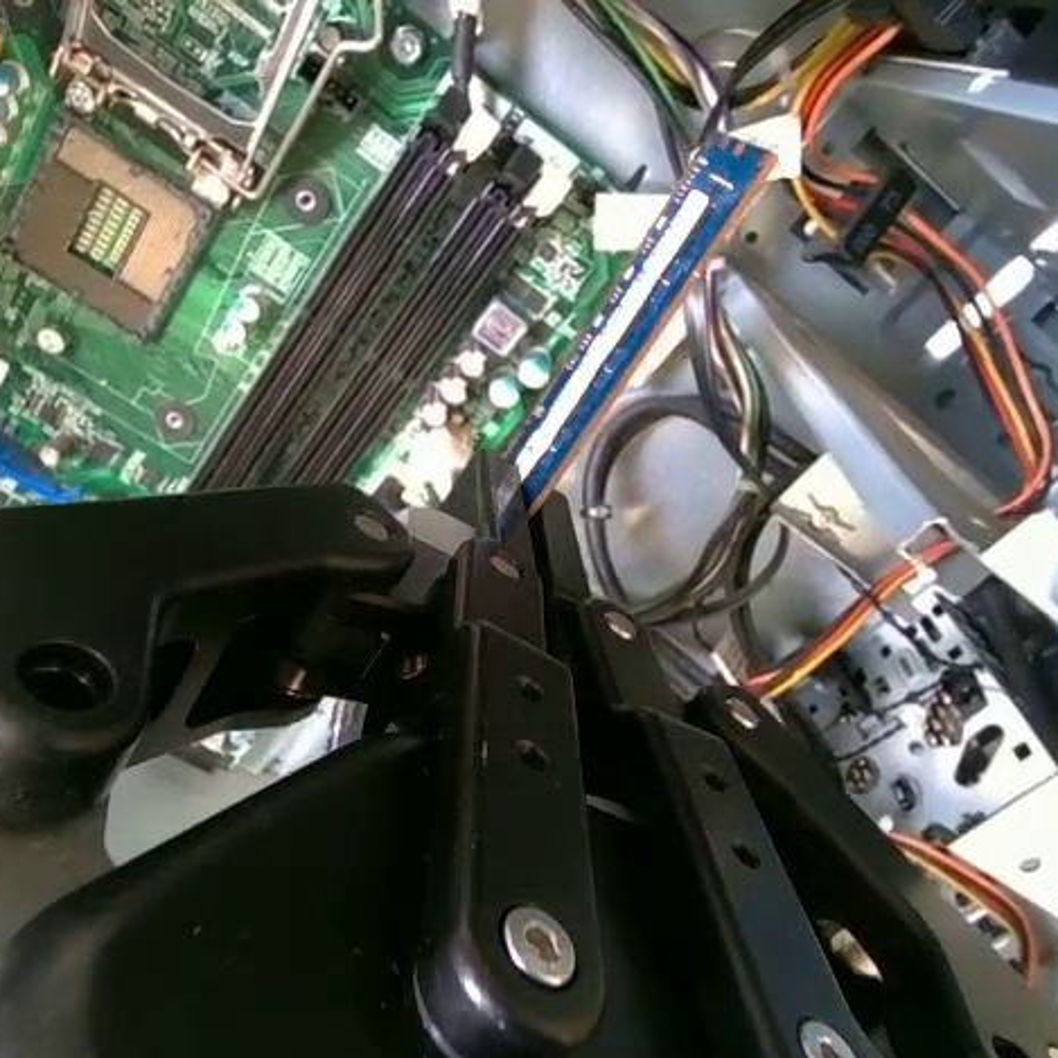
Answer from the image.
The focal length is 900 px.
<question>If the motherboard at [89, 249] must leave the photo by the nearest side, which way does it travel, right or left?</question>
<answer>left</answer>
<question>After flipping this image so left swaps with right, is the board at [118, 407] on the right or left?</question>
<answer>right</answer>
